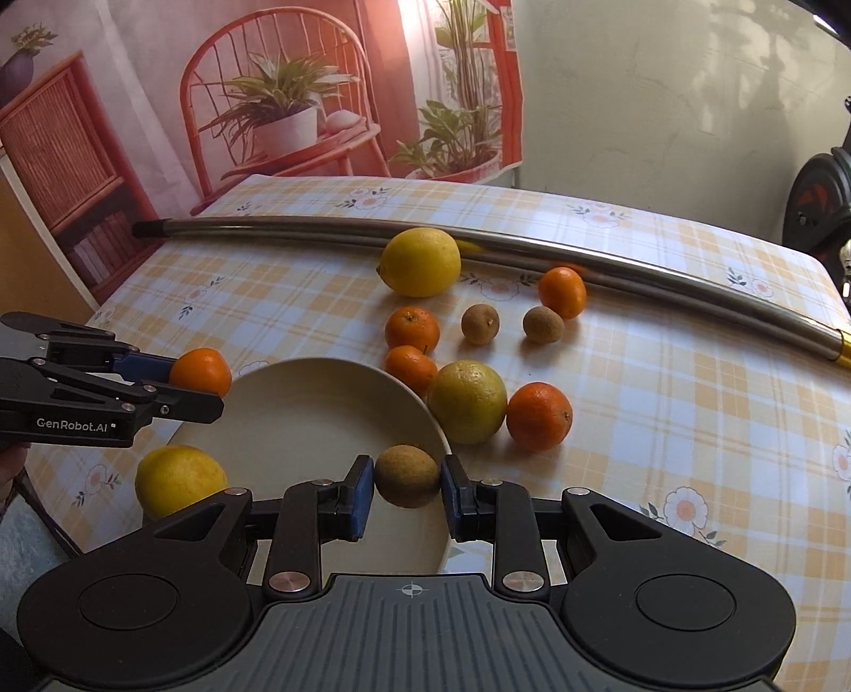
Q: Which of the checked tablecloth located at (692, 400) and the steel pole located at (612, 261) is at the front, depth-wise?
A: The checked tablecloth.
Q: Which of the yellow-green citrus located at (467, 402) and the large yellow lemon located at (420, 261) is at the front, depth-wise?
A: The yellow-green citrus.
Q: Measured side to side, is the mandarin located at (539, 415) larger than 0.018 m?
A: Yes.
Q: Judging from the image, how far is the checked tablecloth located at (692, 400) from the yellow-green citrus located at (467, 402)? [m]
A: Around 0.162 m.
Q: Roughly how far is the mandarin located at (539, 415) from the large yellow lemon located at (420, 261) in the actual scene? [m]
A: Around 0.149 m.
Q: Where along the depth axis is the mandarin located at (539, 415), counting from the camera? [m]
A: Around 0.203 m.
